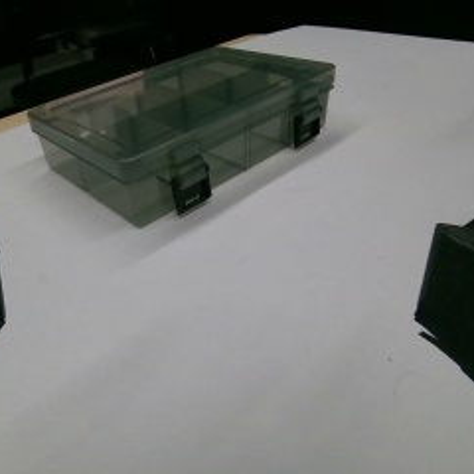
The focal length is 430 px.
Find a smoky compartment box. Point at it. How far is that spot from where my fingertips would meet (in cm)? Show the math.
Where the fingertips would meet: pixel (217, 244), depth ≈ 11.2 cm
Smoky compartment box: pixel (135, 151), depth ≈ 24.4 cm
Ahead = object depth - fingertip depth = 24.4 - 11.2 = 13.2 cm
Right of the fingertips ≈ -3.5 cm
Down from the fingertips ≈ -5.1 cm
Distance = sqrt(ahead^2 + right^2 + down^2) = sqrt(13.2^2 + (-3.5)^2 + (-5.1)^2) = 14.6 cm
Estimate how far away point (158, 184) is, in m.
0.255
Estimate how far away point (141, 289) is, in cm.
22.3
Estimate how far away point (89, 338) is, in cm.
20.0
